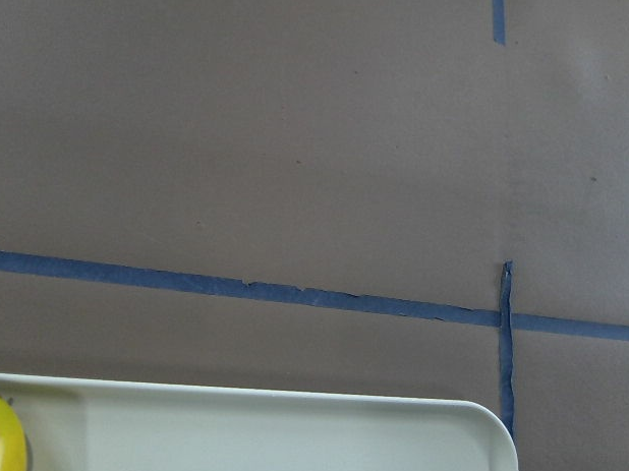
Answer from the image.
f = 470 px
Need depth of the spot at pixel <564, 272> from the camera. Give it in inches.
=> ~12.7 inches
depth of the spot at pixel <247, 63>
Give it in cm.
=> ~29.7 centimetres
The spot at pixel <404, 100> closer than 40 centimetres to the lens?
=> yes
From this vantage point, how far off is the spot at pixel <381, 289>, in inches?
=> ~11.2 inches
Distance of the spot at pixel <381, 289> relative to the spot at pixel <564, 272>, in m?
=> ~0.136 metres
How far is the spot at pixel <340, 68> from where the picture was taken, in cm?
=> ~31.3 centimetres
